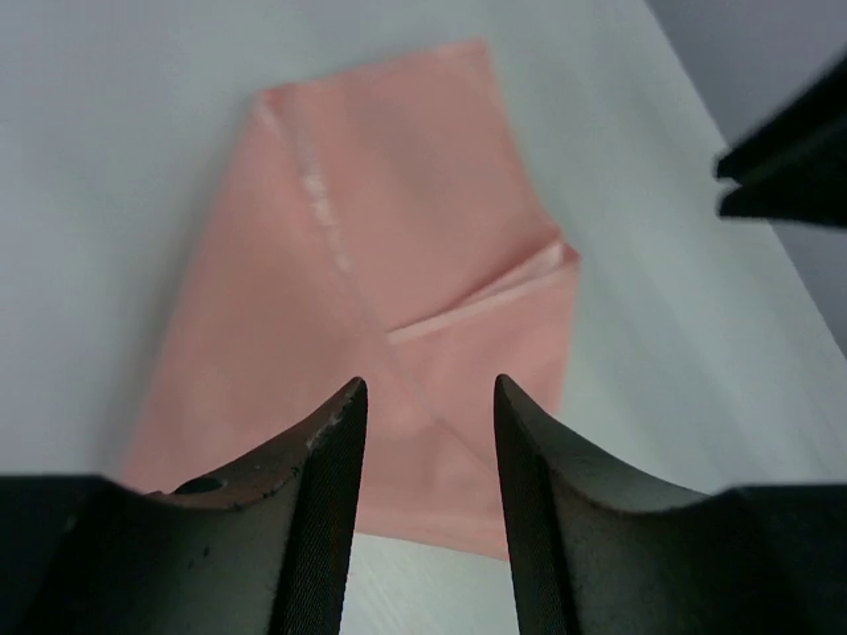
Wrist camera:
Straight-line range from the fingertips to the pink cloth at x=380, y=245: 7 inches.
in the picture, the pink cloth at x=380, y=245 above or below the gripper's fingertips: Above.
